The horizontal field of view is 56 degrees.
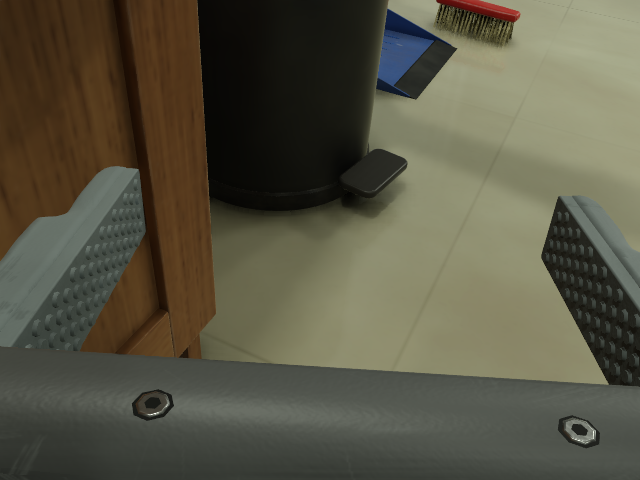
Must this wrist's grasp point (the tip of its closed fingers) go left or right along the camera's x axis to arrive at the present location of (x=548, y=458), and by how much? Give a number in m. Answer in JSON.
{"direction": "right", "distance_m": 0.018}

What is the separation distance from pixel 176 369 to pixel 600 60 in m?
1.24

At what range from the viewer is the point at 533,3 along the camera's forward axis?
4.430 ft

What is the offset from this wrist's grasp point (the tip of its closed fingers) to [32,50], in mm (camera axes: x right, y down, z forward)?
(-125, -70, 81)

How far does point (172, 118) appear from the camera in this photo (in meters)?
0.34

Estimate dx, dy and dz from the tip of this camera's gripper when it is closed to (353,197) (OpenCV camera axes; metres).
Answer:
(0.034, -0.045, 0.574)

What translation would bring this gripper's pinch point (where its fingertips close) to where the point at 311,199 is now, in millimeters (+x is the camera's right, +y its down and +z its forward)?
(-17, -41, 540)

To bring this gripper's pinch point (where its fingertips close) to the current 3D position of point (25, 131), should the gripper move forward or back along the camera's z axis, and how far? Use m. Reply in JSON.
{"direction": "forward", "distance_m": 0.091}

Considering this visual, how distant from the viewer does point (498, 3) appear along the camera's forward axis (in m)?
1.33

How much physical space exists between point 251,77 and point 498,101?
20.34 inches

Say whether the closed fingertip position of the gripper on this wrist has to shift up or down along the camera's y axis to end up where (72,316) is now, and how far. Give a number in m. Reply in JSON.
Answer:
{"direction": "down", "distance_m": 0.022}

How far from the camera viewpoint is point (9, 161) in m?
0.25

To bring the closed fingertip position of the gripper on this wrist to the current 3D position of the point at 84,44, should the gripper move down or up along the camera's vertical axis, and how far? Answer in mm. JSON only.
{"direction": "up", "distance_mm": 81}

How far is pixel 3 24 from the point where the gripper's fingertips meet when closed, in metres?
0.16

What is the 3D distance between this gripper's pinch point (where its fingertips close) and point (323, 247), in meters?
0.50

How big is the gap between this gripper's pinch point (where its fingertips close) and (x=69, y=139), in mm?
175

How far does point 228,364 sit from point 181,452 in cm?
1.4

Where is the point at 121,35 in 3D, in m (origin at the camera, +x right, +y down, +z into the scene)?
(-0.095, -0.098, 0.285)

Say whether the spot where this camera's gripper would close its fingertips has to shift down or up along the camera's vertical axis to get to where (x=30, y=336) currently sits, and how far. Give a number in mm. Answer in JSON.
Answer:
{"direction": "down", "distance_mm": 24}

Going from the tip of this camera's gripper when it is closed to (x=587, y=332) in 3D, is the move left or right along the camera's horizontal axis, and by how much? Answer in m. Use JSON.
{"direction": "right", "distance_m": 0.054}
